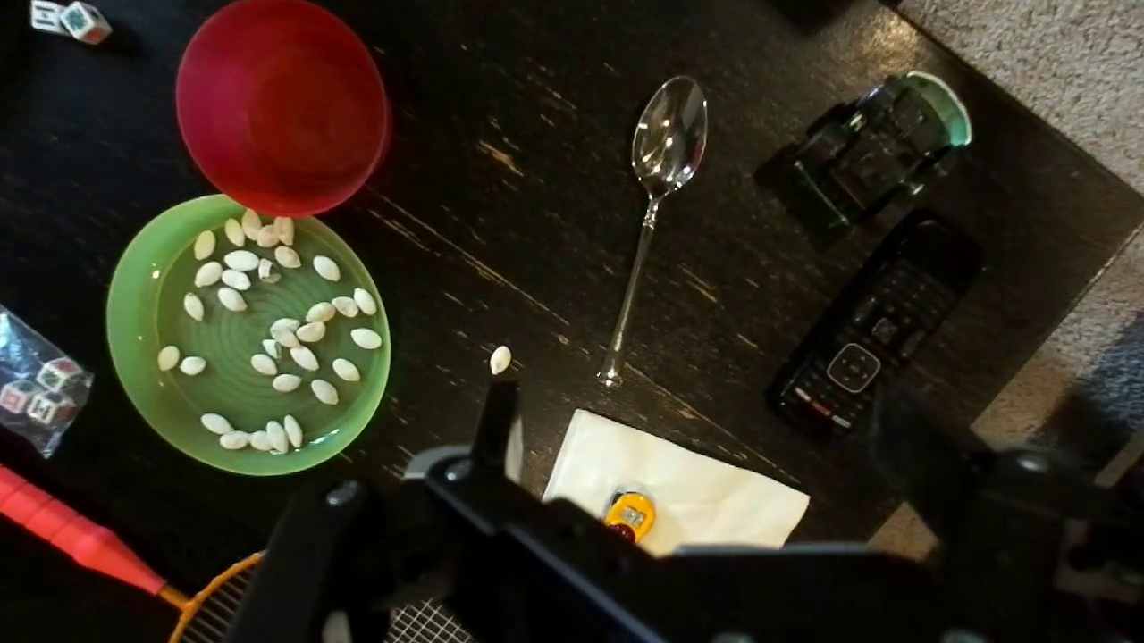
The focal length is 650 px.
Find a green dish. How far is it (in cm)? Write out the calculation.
Position in the image: (133, 331)
Opposite edges: (107, 302), (388, 375)
Apparent size = √((388 − 107)² + (375 − 302)²) = 290 px
True size ≈ 18.6 cm
Depth = focal length × true size / apparent size = 650 × 18.6 / 290 = 41.7 cm
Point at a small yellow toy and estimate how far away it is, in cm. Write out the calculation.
Position in the image: (632, 513)
Opposite edges: (612, 501), (652, 526)
Apparent size = √((652 − 612)² + (526 − 501)²) = 47 px
True size ≈ 3.2 cm
Depth = focal length × true size / apparent size = 650 × 3.2 / 47 = 44.3 cm
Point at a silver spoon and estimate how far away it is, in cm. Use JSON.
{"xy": [670, 144], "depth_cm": 38.7}
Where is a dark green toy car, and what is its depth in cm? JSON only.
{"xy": [881, 147], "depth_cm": 35.5}
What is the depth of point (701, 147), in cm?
39.0
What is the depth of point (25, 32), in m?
0.419
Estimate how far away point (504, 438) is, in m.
0.128
